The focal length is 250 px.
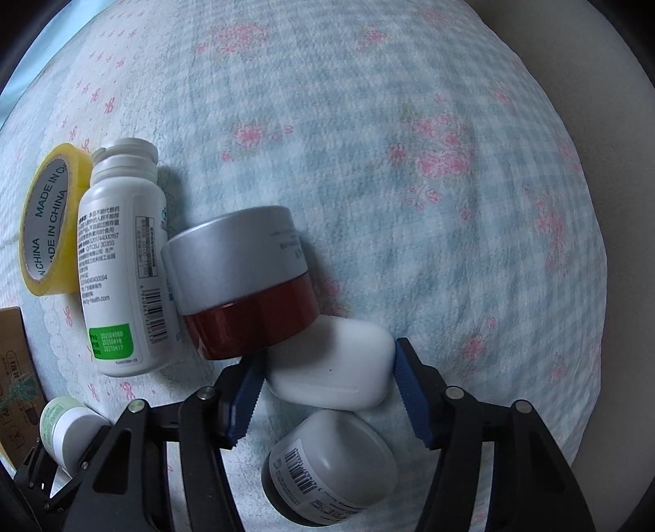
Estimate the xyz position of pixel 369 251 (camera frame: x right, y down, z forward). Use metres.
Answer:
(0.018, -0.012, 0.107)

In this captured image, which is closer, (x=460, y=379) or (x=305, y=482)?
(x=305, y=482)

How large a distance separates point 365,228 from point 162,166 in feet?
0.36

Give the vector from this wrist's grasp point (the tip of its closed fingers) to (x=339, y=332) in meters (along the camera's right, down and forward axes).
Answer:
(0.003, -0.016, -0.031)

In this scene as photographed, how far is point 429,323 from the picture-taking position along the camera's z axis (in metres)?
0.11

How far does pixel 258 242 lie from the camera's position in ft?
0.23

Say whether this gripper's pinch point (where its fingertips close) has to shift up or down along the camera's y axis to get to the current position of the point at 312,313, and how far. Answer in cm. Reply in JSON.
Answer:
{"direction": "up", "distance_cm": 2.6}

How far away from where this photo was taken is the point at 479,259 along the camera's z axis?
10.8 centimetres

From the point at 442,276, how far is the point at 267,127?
4.32 inches

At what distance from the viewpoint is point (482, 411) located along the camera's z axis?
2.40 inches

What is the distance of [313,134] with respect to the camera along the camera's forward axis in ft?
0.34

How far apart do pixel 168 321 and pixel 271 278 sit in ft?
0.17

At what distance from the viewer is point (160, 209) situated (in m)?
0.08

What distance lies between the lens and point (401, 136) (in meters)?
0.10

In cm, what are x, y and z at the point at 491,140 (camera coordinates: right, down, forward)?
(9.4, -8.0, 10.6)

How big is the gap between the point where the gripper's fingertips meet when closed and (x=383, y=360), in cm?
4.0

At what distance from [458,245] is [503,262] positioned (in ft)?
0.10

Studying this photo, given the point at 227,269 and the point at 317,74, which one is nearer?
the point at 227,269

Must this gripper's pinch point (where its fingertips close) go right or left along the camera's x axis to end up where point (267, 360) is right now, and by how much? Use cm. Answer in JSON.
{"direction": "left", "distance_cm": 2.8}

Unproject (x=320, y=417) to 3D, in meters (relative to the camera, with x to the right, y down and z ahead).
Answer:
(-0.003, 0.059, 0.096)

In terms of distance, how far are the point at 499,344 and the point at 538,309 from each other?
0.04 metres

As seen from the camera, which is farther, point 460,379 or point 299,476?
point 460,379

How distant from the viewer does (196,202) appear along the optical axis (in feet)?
0.34

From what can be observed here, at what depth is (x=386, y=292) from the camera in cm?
10.9
